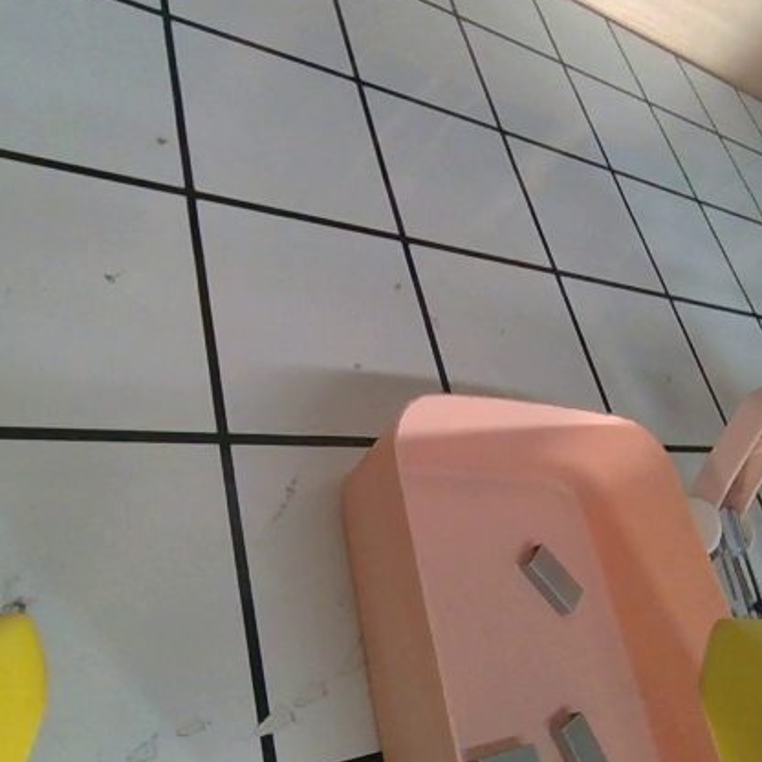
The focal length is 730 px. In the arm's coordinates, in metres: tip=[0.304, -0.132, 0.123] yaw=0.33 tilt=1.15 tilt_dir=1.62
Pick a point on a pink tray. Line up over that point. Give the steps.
Pink tray: at (473, 480)
Going straight down, the gripper lands at: (122, 757)
Gap right in the image ≈ 0.112 m
Gap up in the image ≈ 0.103 m
Image right, in the arm's axes = (cos(yaw), sin(yaw)) = (cos(0.33), sin(0.33)) = (0.946, 0.324)
Image up, in the arm's axes = (-sin(yaw), cos(yaw)) = (-0.324, 0.946)
Move = gap right × image right + gap up × image up = 0.112 × (0.946, 0.324) + 0.103 × (-0.324, 0.946) = (0.073, 0.134) m
New position = tip + move = (0.304, -0.132) + (0.073, 0.134) = (0.377, 0.002) m
Distance to move = √(0.073² + 0.134²) = 0.153 m
Lined up to begin with (within 0.02 m)? 0.153 ≥ 0.02, so no
